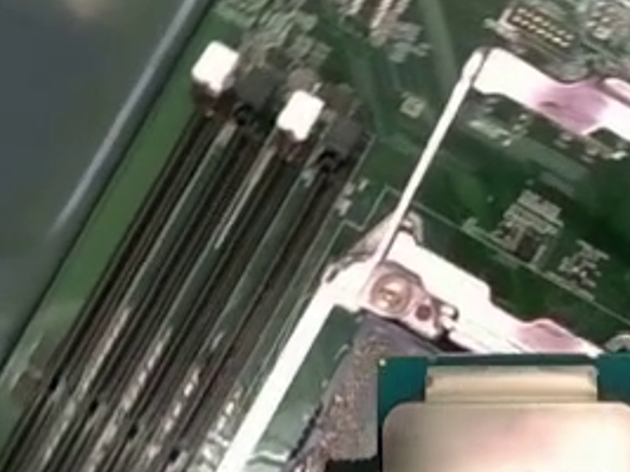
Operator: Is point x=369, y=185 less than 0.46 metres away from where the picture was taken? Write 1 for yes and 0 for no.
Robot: 1
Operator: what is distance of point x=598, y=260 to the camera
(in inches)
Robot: 7.9 inches
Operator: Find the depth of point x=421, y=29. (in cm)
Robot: 20.6 centimetres
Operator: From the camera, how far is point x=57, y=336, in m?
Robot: 0.219 metres
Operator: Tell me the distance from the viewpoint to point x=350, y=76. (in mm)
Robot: 209 millimetres
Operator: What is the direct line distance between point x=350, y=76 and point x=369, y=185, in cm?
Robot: 2.5 centimetres
